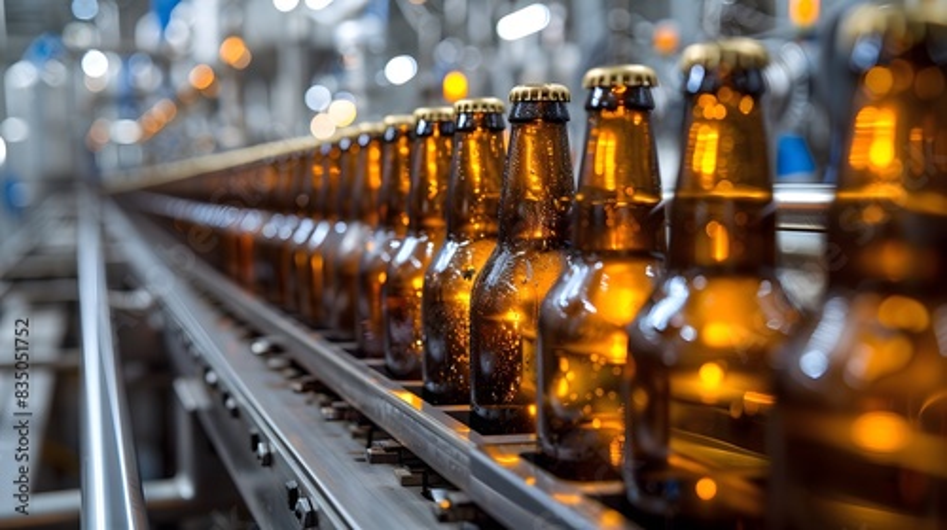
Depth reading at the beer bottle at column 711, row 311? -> Looks like 67.3 centimetres.
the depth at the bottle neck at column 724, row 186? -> The camera is 67.8 centimetres from the bottle neck at column 724, row 186.
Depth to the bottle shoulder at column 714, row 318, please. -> About 67.0 centimetres from the camera.
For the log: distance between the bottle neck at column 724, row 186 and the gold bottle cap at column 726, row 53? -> Around 5.0 centimetres.
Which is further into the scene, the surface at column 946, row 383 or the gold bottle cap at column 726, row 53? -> The gold bottle cap at column 726, row 53 is further.
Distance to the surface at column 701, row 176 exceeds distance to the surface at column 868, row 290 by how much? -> It's 9.7 centimetres farther away.
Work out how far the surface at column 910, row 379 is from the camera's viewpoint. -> 57.2 centimetres from the camera.
